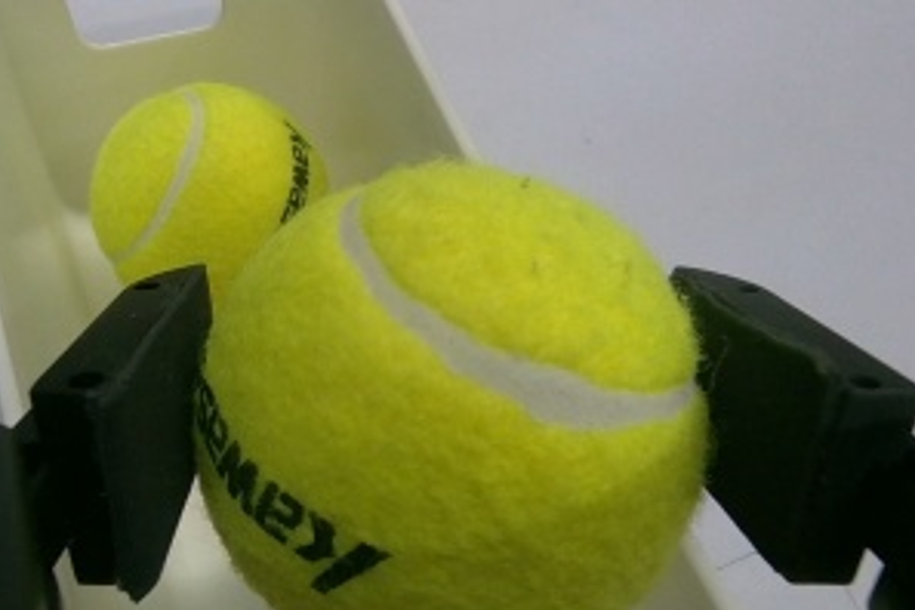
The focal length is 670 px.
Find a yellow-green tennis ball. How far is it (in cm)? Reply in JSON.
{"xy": [211, 167], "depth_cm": 16.0}
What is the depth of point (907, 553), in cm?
7.3
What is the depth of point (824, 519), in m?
0.080
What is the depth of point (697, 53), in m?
0.294
